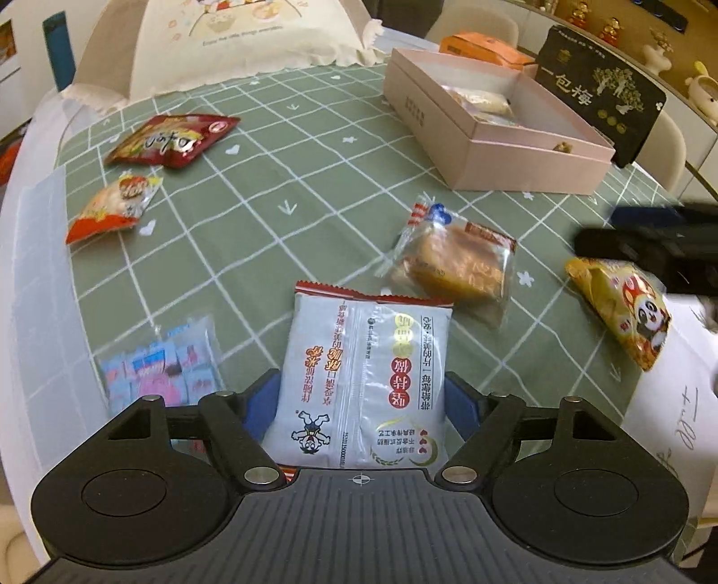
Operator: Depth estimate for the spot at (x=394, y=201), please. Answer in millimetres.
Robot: Close to 249 mm.
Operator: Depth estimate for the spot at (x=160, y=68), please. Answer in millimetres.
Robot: Close to 327 mm.
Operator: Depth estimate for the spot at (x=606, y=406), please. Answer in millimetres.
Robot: Close to 170 mm.
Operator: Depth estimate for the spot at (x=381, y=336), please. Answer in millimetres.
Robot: Close to 155 mm.
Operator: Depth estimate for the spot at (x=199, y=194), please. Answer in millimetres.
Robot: Close to 234 mm.
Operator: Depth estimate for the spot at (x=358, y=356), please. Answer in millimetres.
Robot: Close to 150 mm.
